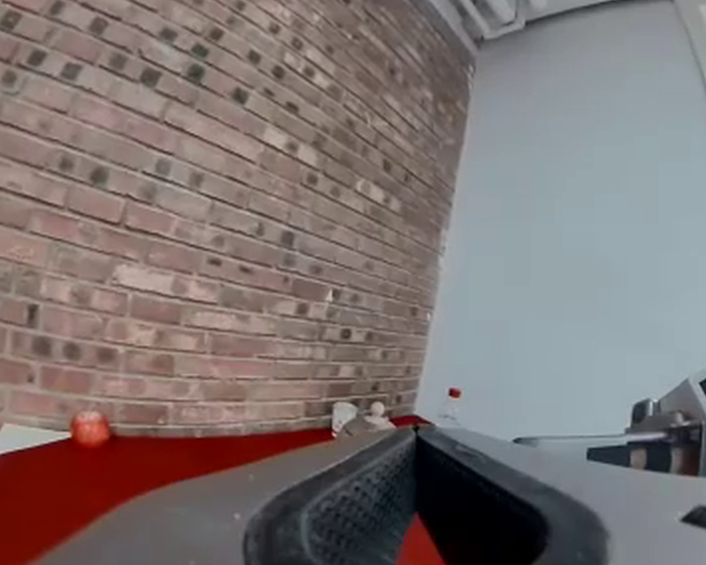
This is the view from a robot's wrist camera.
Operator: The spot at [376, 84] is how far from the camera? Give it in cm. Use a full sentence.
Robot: Measured from the camera, the spot at [376, 84] is 92 centimetres away.
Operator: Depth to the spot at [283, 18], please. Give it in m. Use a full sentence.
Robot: The range from the camera to the spot at [283, 18] is 0.69 metres.
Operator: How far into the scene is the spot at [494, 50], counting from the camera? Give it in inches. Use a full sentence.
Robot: The spot at [494, 50] appears at a camera distance of 49 inches.
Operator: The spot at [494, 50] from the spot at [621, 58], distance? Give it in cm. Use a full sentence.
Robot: The distance separating the spot at [494, 50] and the spot at [621, 58] is roughly 68 centimetres.
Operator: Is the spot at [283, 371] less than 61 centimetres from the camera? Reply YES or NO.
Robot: NO
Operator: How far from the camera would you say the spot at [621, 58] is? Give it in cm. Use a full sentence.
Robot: Relative to the camera, the spot at [621, 58] sits at a depth of 74 centimetres.
